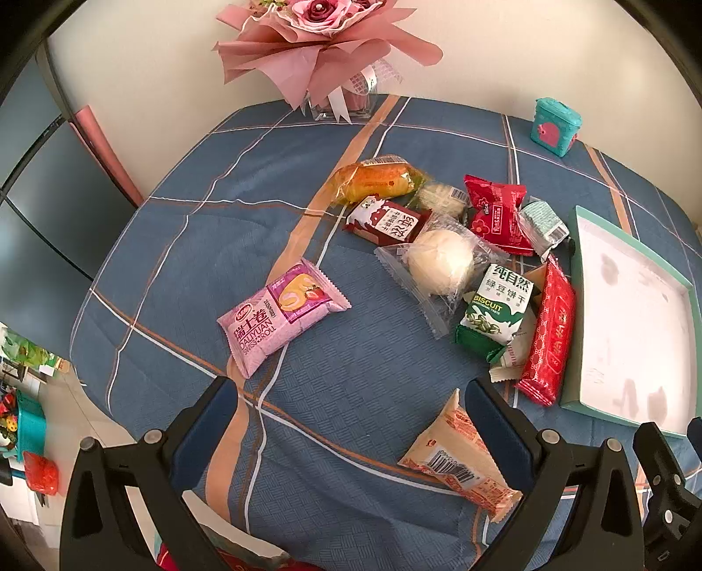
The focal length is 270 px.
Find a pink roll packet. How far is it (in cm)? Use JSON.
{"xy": [293, 302], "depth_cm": 21.1}
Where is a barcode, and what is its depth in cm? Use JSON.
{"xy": [442, 462], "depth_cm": 14.4}
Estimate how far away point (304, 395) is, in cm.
20.7
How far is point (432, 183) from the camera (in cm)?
26.9
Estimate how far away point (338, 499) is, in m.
0.164
